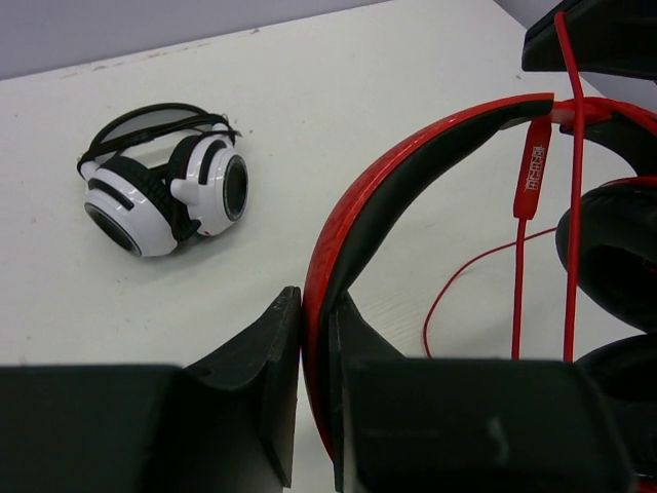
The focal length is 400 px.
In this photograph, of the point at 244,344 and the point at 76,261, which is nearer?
the point at 244,344

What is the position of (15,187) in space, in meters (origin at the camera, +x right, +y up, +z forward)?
(-0.347, 0.070, 0.436)

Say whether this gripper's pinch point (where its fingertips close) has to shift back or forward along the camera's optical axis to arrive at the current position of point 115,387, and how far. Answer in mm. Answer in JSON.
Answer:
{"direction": "back", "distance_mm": 116}

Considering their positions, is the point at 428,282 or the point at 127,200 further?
the point at 428,282

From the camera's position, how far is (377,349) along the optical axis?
0.087m

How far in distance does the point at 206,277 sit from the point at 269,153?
17.9 cm

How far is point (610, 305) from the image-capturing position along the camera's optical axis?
0.193m

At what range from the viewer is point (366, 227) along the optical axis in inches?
4.93

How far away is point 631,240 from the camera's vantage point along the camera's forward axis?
0.163m

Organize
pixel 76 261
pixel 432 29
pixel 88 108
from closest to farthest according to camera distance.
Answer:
1. pixel 76 261
2. pixel 88 108
3. pixel 432 29

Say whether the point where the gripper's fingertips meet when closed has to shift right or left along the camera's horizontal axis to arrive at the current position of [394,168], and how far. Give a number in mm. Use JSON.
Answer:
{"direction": "right", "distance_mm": 26}

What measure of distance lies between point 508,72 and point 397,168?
0.618m

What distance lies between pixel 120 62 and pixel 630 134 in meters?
0.611

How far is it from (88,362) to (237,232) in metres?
0.184

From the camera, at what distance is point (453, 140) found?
0.433 ft

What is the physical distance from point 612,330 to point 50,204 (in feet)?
2.014

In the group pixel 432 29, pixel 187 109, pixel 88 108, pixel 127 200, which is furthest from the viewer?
pixel 432 29

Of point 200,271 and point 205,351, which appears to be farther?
point 200,271

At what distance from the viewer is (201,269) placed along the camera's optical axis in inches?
16.09

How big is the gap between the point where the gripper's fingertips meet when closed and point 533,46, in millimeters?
146

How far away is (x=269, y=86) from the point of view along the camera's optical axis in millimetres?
555

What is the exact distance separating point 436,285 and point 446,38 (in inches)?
17.97

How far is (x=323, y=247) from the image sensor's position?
125 millimetres

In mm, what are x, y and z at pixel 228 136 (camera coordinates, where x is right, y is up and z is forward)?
(-110, 124, 429)

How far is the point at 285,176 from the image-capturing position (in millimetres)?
479

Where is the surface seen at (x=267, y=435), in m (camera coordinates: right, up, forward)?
(-0.011, -0.031, 0.067)

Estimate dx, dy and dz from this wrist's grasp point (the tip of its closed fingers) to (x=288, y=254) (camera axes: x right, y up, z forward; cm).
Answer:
(-3.9, 1.4, 27.7)
